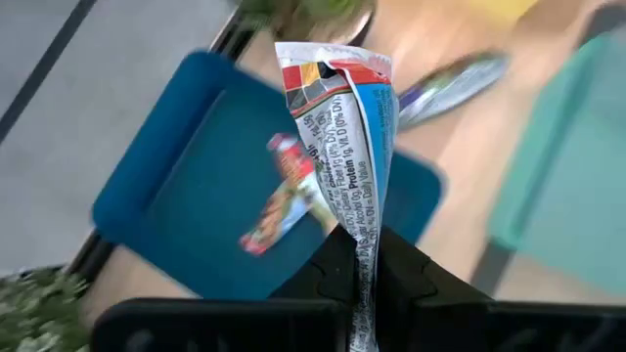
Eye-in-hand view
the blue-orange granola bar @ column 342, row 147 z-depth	8.1 centimetres
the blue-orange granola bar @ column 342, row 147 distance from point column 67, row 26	158.2 centimetres
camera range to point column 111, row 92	113.1 centimetres
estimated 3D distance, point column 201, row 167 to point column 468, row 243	27.9 centimetres
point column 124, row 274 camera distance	32.9 centimetres
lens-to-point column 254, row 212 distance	32.4 centimetres
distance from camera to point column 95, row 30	117.8 centimetres
